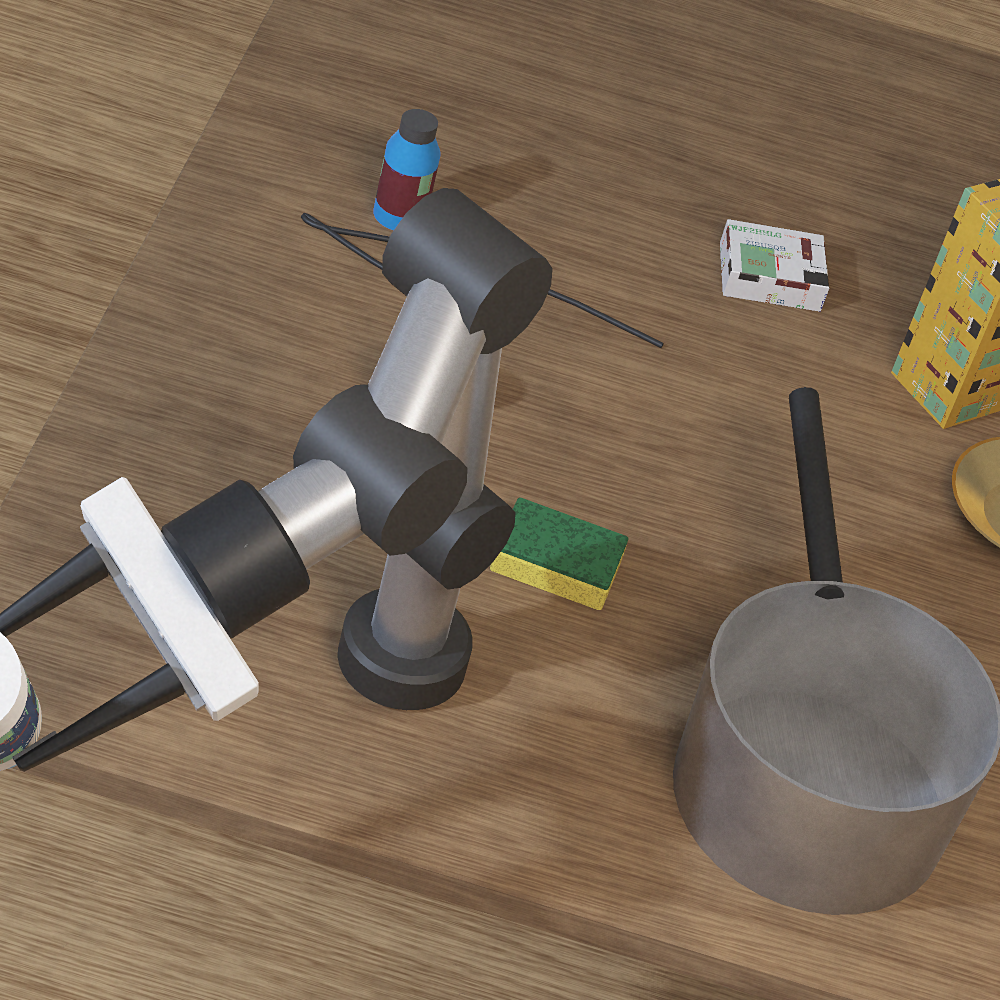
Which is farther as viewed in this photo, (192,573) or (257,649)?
(257,649)

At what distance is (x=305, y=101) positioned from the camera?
227.8cm

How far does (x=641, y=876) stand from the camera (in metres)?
1.750

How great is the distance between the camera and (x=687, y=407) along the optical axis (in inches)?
82.35

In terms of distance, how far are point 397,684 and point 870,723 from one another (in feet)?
1.142

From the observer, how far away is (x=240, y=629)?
1.490 meters

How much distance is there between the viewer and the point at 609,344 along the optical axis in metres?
2.128

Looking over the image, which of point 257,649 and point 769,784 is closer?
point 769,784

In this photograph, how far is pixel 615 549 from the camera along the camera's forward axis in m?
1.922

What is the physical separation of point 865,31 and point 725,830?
1.047 metres

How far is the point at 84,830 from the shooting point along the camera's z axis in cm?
279.5

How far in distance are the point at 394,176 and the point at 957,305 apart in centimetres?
46.3

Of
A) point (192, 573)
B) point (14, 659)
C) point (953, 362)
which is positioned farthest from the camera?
point (953, 362)

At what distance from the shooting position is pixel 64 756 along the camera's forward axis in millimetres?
1729

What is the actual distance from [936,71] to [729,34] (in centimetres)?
20.2

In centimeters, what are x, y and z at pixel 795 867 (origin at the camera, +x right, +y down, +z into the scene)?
(19.3, 24.0, 172.7)

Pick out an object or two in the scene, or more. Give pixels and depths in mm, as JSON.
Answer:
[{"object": "pot", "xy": [832, 728], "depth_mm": 1872}, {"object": "bottle", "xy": [407, 167], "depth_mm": 2132}]

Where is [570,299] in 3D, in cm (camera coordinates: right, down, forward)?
(5.7, -16.3, 215.1)
